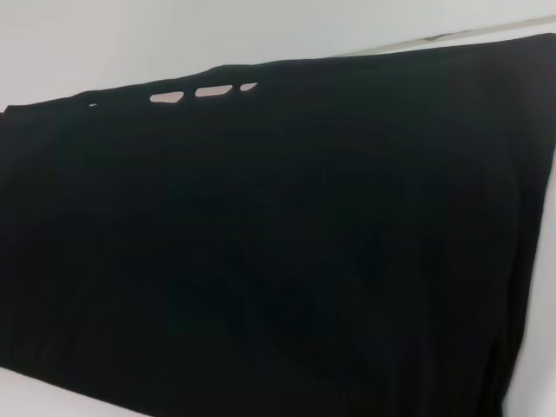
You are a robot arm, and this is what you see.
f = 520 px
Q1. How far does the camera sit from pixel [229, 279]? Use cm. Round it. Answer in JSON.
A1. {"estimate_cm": 29}

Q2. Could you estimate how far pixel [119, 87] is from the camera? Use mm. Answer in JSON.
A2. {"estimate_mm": 479}

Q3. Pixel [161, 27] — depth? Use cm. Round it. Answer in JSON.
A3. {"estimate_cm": 51}

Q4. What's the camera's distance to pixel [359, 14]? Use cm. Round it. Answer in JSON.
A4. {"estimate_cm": 38}

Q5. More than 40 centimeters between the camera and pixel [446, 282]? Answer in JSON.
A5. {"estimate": false}

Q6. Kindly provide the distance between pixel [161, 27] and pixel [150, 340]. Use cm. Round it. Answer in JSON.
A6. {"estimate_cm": 33}

